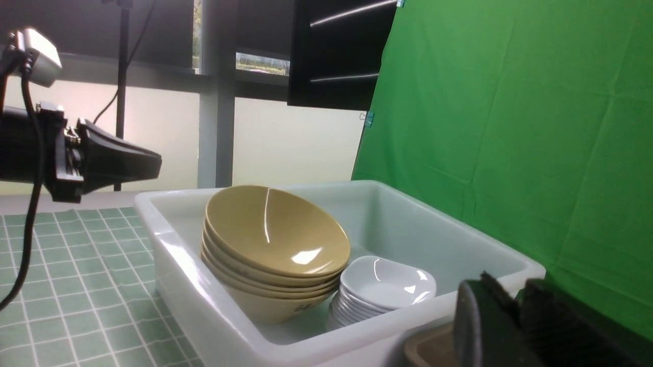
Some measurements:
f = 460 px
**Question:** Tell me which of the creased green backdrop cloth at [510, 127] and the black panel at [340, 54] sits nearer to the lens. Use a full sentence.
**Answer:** In the comparison between the creased green backdrop cloth at [510, 127] and the black panel at [340, 54], the closer to the camera is the creased green backdrop cloth.

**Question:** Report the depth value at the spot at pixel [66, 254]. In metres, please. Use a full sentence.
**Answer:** The depth of the spot at pixel [66, 254] is 0.749m.

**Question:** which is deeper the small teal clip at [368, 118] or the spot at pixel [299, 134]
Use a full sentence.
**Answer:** Checking the small teal clip at [368, 118] against the spot at pixel [299, 134], the farther from the camera turns out to be the spot at pixel [299, 134].

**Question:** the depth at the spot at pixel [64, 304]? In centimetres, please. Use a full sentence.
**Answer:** The estimated depth of the spot at pixel [64, 304] from the camera is 63.9cm.

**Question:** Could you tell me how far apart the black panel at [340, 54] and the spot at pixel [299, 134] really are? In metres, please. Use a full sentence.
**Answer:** The segment joining the black panel at [340, 54] and the spot at pixel [299, 134] has a length of 0.674m.

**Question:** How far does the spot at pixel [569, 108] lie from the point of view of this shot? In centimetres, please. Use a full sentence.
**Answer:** The camera sees the spot at pixel [569, 108] at a depth of 70.1cm.

